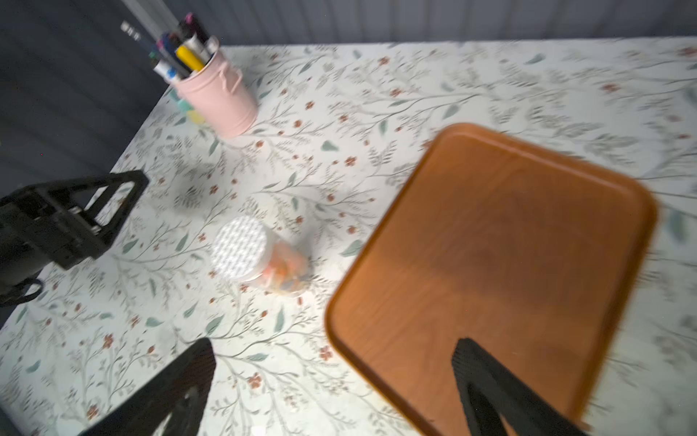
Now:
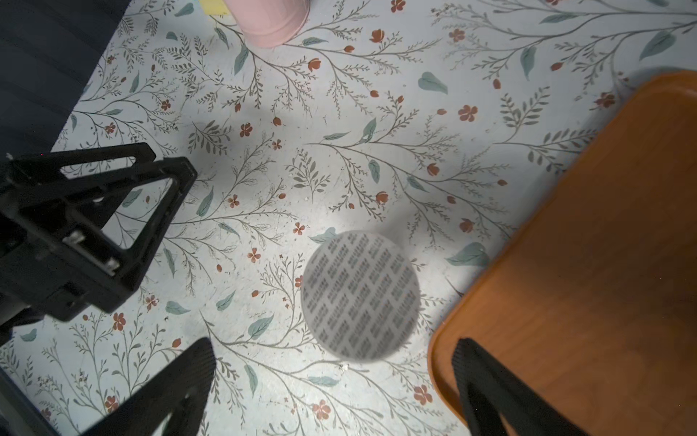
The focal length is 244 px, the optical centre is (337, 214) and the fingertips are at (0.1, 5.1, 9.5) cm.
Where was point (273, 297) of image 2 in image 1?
[225, 301]
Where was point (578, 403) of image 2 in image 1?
[424, 337]
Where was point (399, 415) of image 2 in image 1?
[310, 373]
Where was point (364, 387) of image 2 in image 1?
[286, 355]
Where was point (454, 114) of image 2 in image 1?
[342, 163]
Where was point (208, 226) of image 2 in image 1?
[182, 257]
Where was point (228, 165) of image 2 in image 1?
[200, 214]
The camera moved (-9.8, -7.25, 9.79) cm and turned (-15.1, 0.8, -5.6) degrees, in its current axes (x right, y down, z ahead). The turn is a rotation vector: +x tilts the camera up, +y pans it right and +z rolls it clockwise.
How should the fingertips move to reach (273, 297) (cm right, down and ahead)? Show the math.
In image 1: (225, 301)
Lens distortion: small
With the camera's turn undone = (225, 301) rotated by (15.1, -0.8, 5.6) degrees = (222, 223)
Disparity in y = 223 - 297 = -74 px
Pixels from centre = 223 - 214 = 9 px
Depth = (focal length · move down - pixels from centre · move ahead) / disparity = (244 · (-7.25) - 9 · 9.79) / (-74) = (-1769 - 88.11) / (-74) = -1857.11 / (-74) = 25.1 cm
Right of the camera ≈ -6.6 cm
Down from the camera ≈ 8.0 cm
Offset = (right, down, depth) - fingertips = (-6.6, 8.0, 25.1) - (0.1, 5.1, 9.5) = (-6.7, 2.9, 15.6) cm
Would closing now pinch that exact spot? no
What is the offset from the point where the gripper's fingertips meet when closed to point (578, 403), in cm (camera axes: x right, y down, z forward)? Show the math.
In image 1: (424, 337)
Lens distortion: small
With the camera's turn undone = (424, 337) rotated by (15.1, -0.8, 5.6) degrees = (404, 271)
Disparity in x = 404 - 578 = -174 px
Pixels from centre = 404 - 337 = 67 px
Depth = (focal length · move right - pixels from centre · move ahead) / disparity = (244 · (-9.8) - 67 · 9.79) / (-174) = (-2391.2 - 655.93) / (-174) = -3047.13 / (-174) = 17.5 cm
Right of the camera ≈ 17.3 cm
Down from the camera ≈ 12.7 cm
Offset = (right, down, depth) - fingertips = (17.3, 12.7, 17.5) - (0.1, 5.1, 9.5) = (17.2, 7.6, 8.0) cm
Would closing now pinch that exact spot? no
